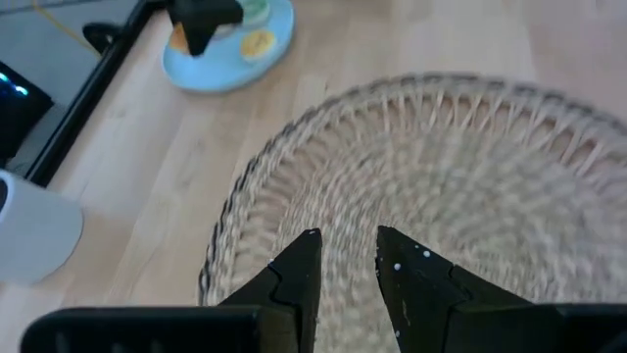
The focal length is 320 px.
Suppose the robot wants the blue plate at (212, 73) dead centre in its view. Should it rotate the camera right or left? Left
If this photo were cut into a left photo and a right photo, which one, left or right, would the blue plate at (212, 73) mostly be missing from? Right
